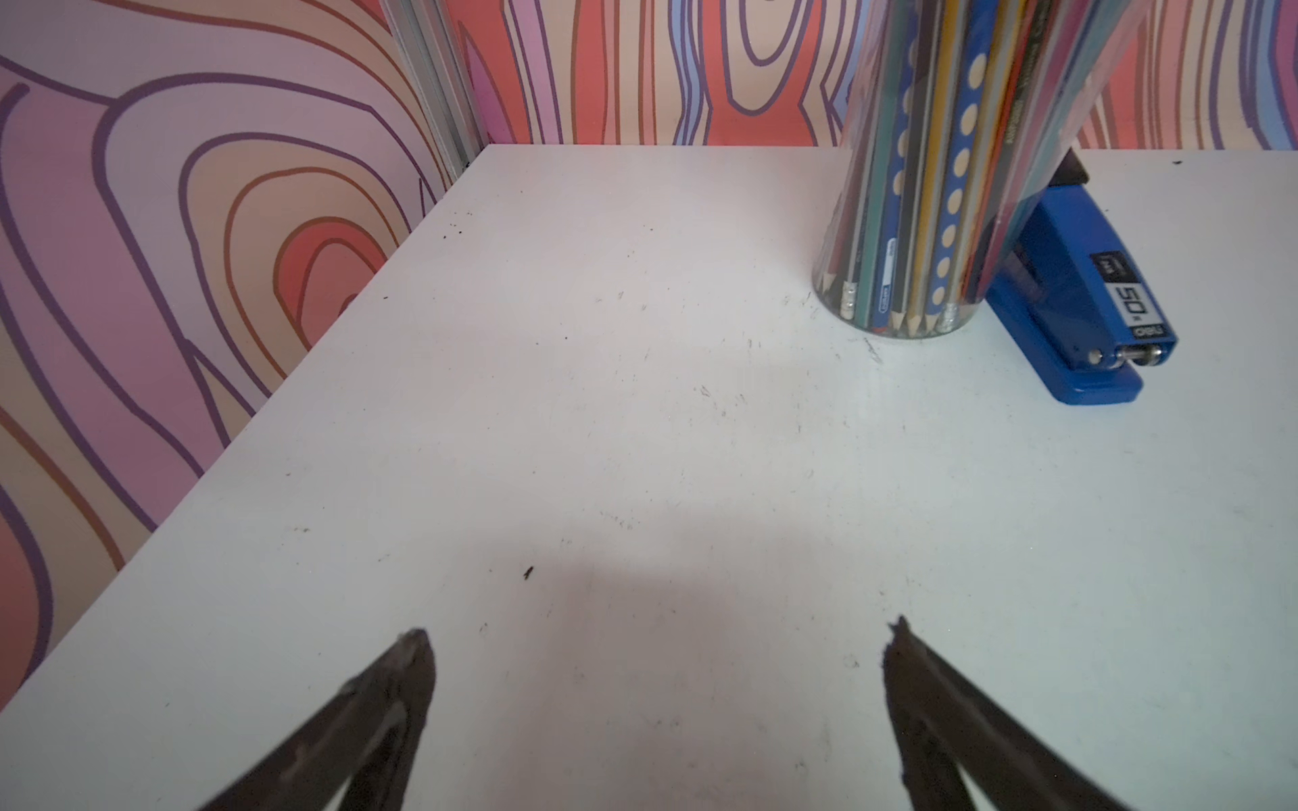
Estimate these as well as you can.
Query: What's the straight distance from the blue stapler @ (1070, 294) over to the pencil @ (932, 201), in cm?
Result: 7.7 cm
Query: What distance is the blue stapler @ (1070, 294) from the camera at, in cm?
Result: 19.8 cm
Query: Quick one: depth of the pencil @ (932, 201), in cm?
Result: 18.4 cm
